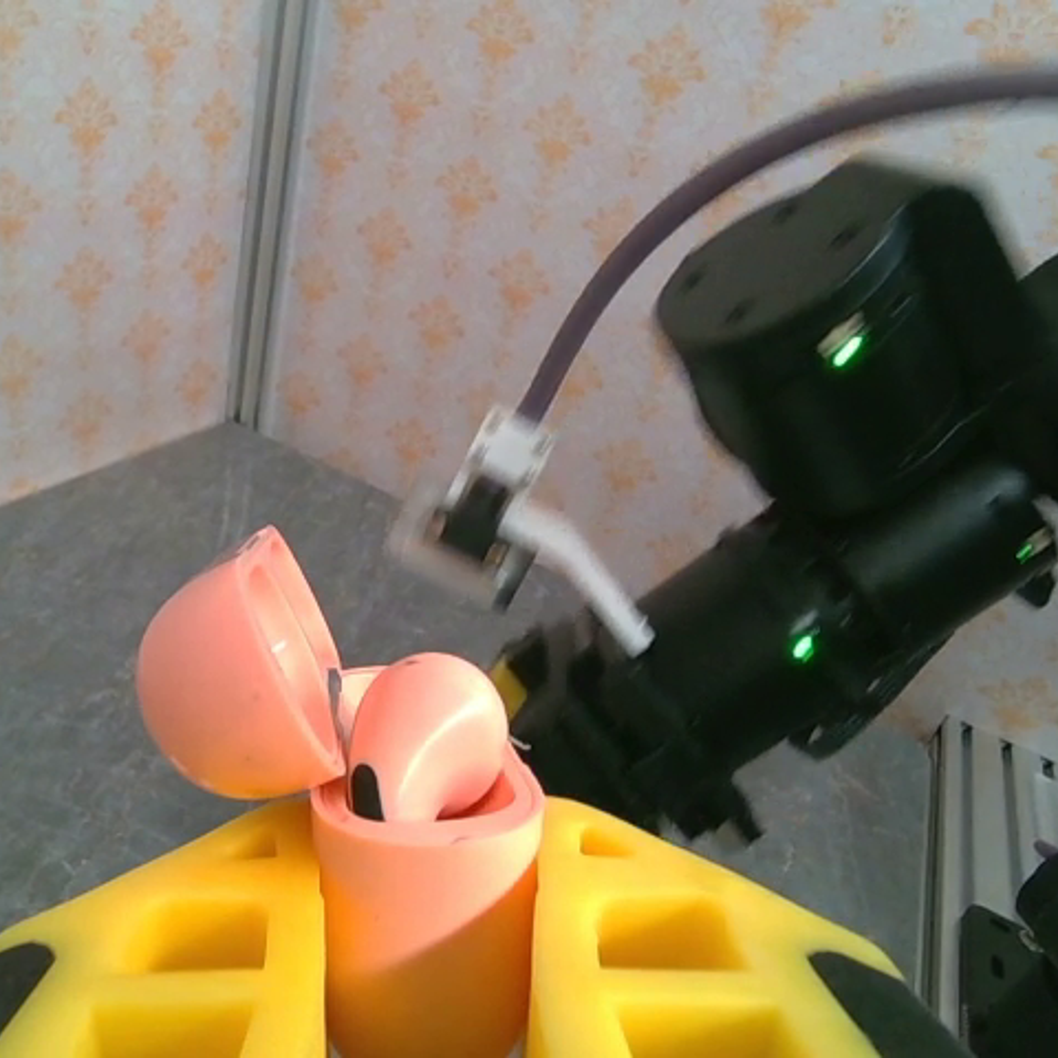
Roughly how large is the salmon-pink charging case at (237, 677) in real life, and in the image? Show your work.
Real span: about 2.0 cm
Edge pixels: (197, 576), (284, 793)
Span in the image = sqrt((284 - 197)^2 + (793 - 576)^2) = 234 px
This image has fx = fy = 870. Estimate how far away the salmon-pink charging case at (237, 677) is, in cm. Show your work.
Depth = focal length * real span / span in the image = 870 * 2.0 / 234 = 7.4 cm
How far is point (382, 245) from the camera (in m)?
0.815
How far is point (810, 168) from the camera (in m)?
0.622
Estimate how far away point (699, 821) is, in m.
0.225
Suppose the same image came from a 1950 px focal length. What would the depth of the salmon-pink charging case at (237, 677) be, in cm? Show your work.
Depth = focal length * real span / span in the image = 1950 * 2.0 / 234 = 16.7 cm
